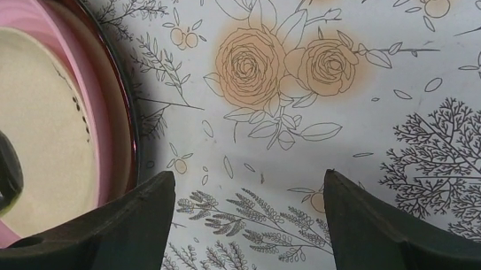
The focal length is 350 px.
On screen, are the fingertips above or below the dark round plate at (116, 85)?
below

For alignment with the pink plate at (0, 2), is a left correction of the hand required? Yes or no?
yes

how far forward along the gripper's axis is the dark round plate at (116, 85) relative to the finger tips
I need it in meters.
0.061

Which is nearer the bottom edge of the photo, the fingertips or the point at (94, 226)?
the point at (94, 226)

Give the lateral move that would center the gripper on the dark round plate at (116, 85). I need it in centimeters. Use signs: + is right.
-7.3

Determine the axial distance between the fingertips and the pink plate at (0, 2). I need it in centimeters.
12.3

